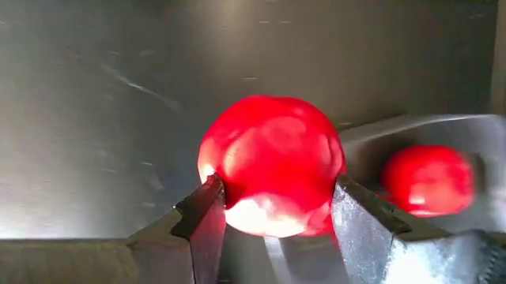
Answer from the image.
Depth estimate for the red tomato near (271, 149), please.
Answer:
The depth is 3.9 inches.
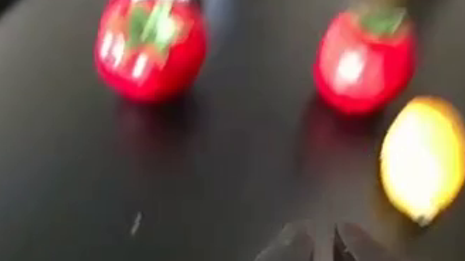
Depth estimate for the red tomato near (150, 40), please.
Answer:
The depth is 10.9 inches.
